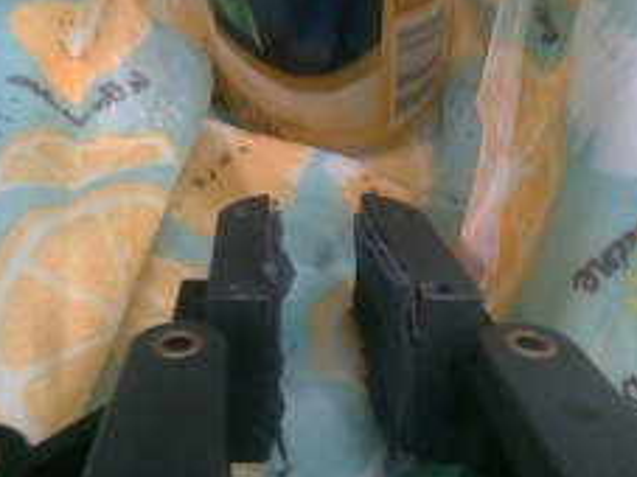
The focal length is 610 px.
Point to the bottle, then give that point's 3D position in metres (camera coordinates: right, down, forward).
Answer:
[329, 4], at (0.002, -0.044, 0.113)

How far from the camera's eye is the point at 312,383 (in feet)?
0.33

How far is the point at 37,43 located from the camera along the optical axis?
5.55 inches

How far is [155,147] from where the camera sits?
12.1 cm

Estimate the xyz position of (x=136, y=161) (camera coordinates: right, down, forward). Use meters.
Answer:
(-0.037, -0.015, 0.119)

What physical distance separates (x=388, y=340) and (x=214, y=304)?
0.081 ft

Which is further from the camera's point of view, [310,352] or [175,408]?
[310,352]

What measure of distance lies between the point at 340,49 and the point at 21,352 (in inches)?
3.17

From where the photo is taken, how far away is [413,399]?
78mm

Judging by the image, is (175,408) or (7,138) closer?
(175,408)

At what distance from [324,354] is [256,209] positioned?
0.03 m

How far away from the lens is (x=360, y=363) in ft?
0.33

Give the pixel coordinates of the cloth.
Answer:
(60, 242)

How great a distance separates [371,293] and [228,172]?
48 mm

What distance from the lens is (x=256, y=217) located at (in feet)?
0.31

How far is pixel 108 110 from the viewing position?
0.422ft

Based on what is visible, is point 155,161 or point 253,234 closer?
point 253,234

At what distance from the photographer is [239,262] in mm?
83

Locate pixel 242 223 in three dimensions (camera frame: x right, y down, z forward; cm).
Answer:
(-1.2, -0.2, 9.3)
